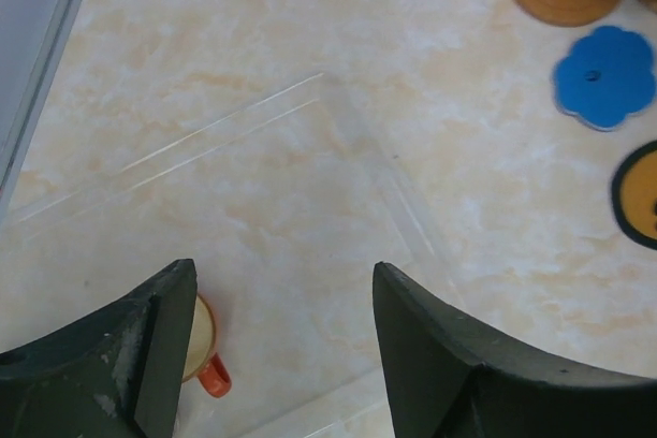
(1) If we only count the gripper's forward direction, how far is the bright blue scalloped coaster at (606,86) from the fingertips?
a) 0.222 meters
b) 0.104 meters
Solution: a
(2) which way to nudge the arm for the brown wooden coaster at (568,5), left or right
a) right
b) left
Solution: a
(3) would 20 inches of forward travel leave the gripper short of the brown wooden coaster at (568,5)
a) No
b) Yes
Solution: a
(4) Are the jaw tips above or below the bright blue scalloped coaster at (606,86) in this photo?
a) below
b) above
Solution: a
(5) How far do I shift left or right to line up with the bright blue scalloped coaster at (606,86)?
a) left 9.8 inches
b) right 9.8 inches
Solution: b
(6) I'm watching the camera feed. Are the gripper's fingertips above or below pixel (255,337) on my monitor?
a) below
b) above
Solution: b
